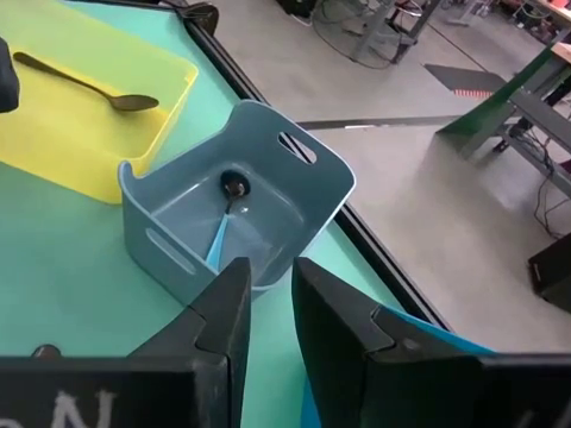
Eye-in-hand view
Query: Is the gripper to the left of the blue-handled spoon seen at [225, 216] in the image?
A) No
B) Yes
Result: A
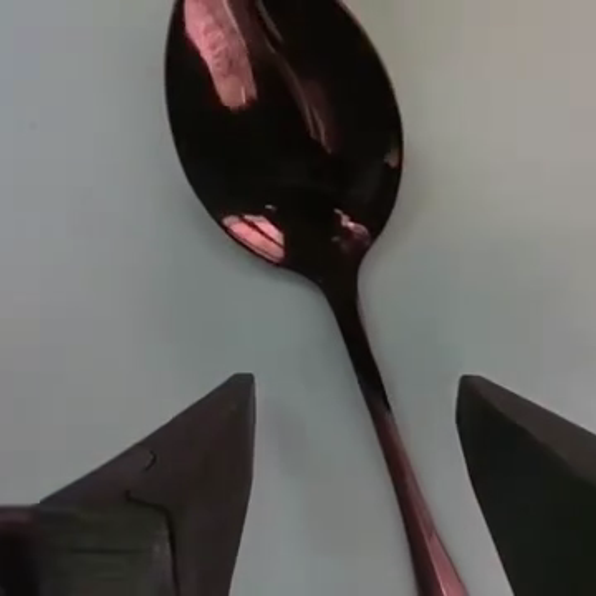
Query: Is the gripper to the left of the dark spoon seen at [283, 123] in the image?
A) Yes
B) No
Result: B
